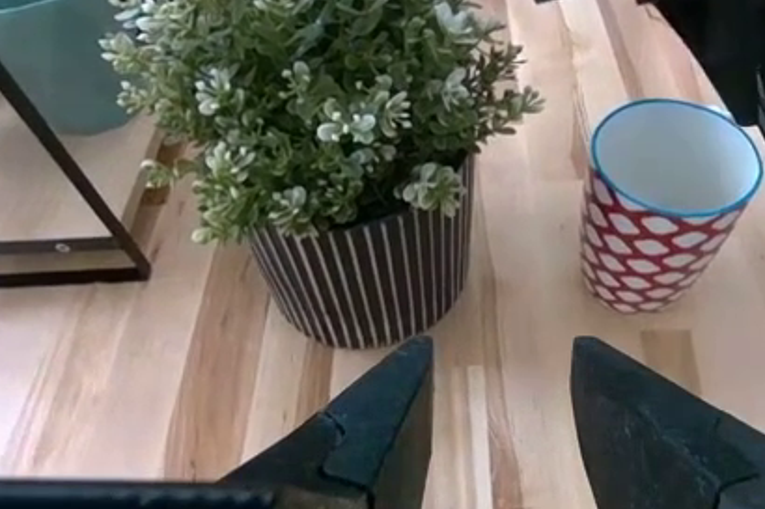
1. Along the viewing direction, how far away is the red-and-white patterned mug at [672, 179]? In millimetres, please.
344
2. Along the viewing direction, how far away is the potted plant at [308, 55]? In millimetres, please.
222
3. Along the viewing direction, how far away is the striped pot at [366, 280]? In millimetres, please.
300
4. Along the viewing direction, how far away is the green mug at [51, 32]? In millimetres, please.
349
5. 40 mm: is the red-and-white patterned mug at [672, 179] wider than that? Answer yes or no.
Yes
